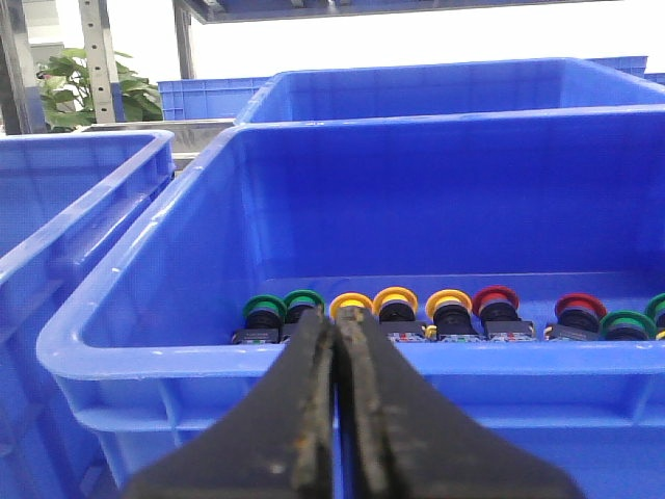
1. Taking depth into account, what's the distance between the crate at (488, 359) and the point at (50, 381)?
230 millimetres
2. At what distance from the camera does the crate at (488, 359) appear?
168 millimetres
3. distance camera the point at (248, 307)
430 millimetres
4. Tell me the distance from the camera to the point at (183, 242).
313 millimetres
